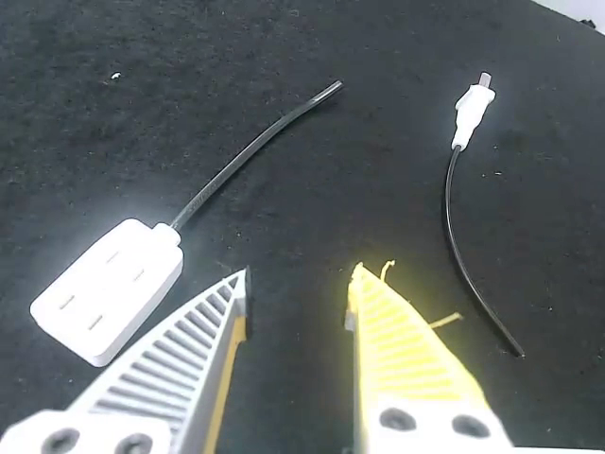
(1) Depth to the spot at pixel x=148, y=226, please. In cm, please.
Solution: Estimated at 17.4 centimeters.
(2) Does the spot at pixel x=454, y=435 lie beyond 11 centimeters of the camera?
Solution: No.
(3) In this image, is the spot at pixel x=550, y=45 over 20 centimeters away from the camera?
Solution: Yes.
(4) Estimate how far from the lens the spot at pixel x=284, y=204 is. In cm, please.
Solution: 20.5 centimeters, roughly.
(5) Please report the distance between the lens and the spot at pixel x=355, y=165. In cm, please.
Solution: About 23.7 centimeters.
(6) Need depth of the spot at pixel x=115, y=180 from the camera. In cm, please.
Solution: Its depth is about 18.0 centimeters.
